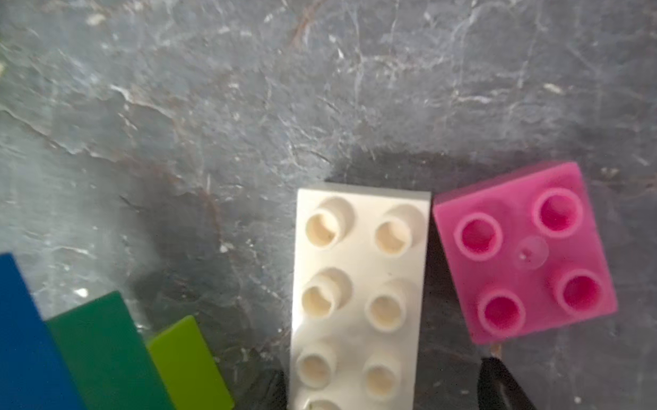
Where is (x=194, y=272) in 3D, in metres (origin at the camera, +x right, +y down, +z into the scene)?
(-0.041, 0.020, 0.121)

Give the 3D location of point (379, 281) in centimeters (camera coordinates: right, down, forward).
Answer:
(1.3, 1.7, 8.4)

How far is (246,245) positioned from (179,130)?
39 millimetres

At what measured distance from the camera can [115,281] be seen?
0.130 meters

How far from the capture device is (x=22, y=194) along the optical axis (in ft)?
0.451

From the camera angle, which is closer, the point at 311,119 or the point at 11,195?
the point at 311,119

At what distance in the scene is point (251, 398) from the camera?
8.3 centimetres

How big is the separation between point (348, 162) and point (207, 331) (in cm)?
6.9

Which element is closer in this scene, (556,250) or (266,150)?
(556,250)

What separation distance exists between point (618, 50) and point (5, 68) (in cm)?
18.7

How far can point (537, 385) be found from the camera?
9.3 centimetres

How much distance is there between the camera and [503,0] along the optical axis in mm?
85

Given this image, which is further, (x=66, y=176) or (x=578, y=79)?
(x=66, y=176)

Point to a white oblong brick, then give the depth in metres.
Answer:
(357, 322), 0.086 metres

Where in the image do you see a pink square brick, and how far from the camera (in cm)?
[527, 252], 7.3 cm

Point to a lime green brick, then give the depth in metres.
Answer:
(188, 377), 0.113 metres

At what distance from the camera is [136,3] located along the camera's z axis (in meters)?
0.116

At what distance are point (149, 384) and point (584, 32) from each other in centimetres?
14.1

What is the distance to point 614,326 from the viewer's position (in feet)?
0.281

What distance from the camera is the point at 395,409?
8.6 centimetres

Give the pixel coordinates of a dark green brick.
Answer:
(115,394)
